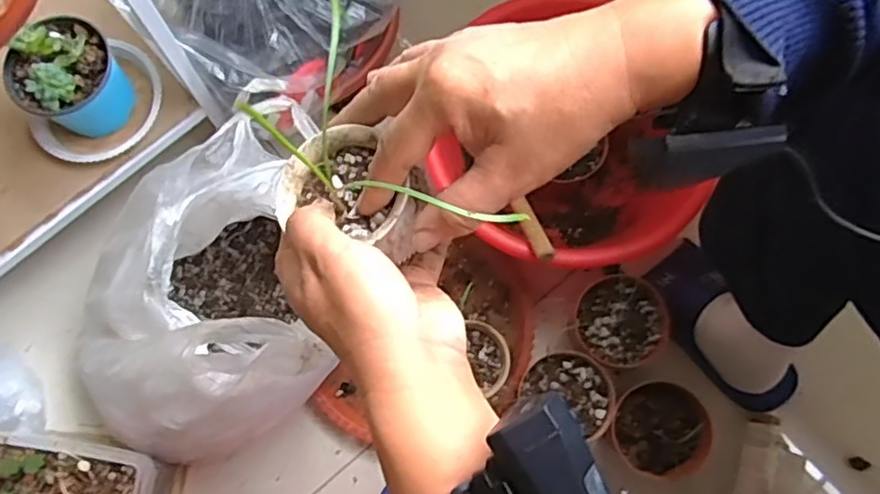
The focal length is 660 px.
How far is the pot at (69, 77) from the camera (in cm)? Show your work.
Edges: (4, 82), (132, 82)
True size ≈ 14.9 cm
Size in pixels = 132 - 4 = 128 px
Distance from the camera = focal length · true size / size in pixels = 660 · 14.9 / 128 = 76.8 cm
